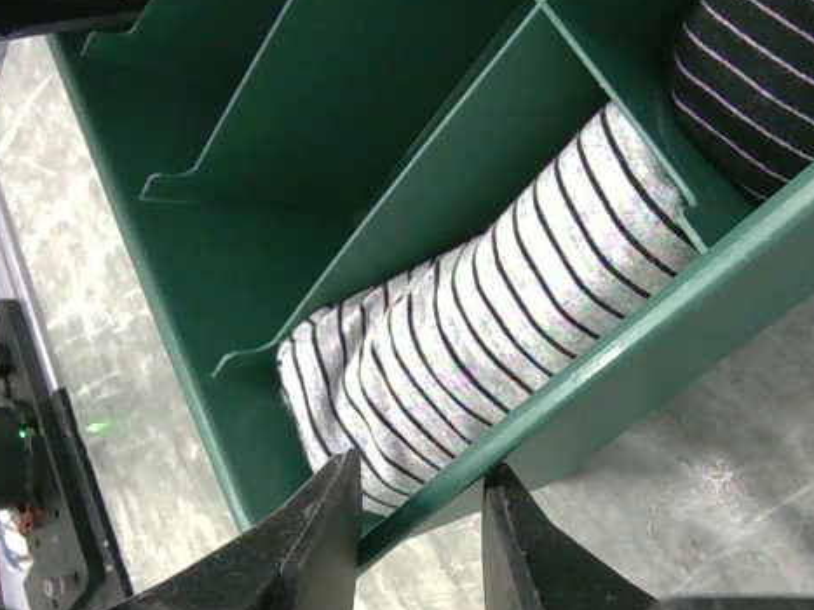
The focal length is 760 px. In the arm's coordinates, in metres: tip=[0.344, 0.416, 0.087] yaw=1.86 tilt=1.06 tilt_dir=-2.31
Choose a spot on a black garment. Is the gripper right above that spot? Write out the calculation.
Black garment: at (804, 40)
Where the gripper would land: (577, 448)
Gap right in the image ≈ 0.064 m
Gap up in the image ≈ 0.075 m
Image right, in the arm's axes = (cos(yaw), sin(yaw)) = (cos(1.86), sin(1.86)) = (-0.285, 0.958)
Image up, in the arm's axes = (-sin(yaw), cos(yaw)) = (-0.958, -0.285)
Move = gap right × image right + gap up × image up = 0.064 × (-0.285, 0.958) + 0.075 × (-0.958, -0.285) = (-0.090, 0.040) m
Target = tip + move = (0.344, 0.416) + (-0.090, 0.040) = (0.254, 0.456) m
Length of the move = √((-0.090)² + 0.040²) = 0.098 m
Lined up (within 0.02 m)? 0.098 ≥ 0.02, so no
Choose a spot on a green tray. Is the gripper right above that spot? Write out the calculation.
Green tray: at (326, 107)
Where the gripper would land: (577, 448)
Gap right in the image ≈ -0.064 m
Gap up in the image ≈ 0.093 m
Image right, in the arm's axes = (cos(yaw), sin(yaw)) = (cos(1.86), sin(1.86)) = (-0.285, 0.958)
Image up, in the arm's axes = (-sin(yaw), cos(yaw)) = (-0.958, -0.285)
Move = gap right × image right + gap up × image up = -0.064 × (-0.285, 0.958) + 0.093 × (-0.958, -0.285) = (-0.071, -0.088) m
Target = tip + move = (0.344, 0.416) + (-0.071, -0.088) = (0.273, 0.328) m
Length of the move = √((-0.071)² + (-0.088)²) = 0.113 m
Lined up (within 0.02 m)? 0.113 ≥ 0.02, so no
